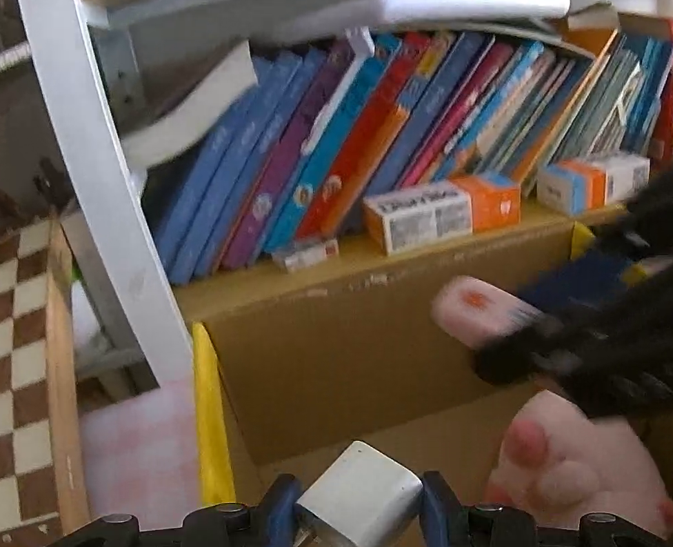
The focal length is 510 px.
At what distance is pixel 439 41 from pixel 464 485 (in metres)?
0.399

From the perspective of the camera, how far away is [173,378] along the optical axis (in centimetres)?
42.3

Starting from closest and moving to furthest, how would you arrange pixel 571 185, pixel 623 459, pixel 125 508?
pixel 623 459 → pixel 125 508 → pixel 571 185

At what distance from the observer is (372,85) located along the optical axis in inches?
18.18

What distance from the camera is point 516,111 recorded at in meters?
0.509

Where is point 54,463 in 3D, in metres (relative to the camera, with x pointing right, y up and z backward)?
(-0.178, -0.110, -0.269)

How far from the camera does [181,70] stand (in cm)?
58.0

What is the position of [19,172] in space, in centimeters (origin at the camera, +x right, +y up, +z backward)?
(-40.7, 14.6, -56.8)

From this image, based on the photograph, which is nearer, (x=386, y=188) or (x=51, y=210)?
(x=51, y=210)

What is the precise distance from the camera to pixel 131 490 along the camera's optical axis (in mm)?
321

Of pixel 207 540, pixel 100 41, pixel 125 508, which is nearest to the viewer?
pixel 207 540

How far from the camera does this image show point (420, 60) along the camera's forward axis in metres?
0.464

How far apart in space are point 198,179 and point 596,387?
416 mm

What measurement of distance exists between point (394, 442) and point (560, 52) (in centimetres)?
45.4

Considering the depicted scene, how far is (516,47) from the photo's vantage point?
1.556 feet

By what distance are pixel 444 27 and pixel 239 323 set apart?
360mm

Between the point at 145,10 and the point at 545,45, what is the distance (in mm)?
407

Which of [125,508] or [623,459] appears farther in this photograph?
[125,508]

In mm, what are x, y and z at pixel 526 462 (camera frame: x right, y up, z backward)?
(87, -85, -212)

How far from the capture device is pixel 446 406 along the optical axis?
338 millimetres

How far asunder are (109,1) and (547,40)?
42.1 cm

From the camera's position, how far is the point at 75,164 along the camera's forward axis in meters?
0.331

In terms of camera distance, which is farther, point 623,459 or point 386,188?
point 386,188
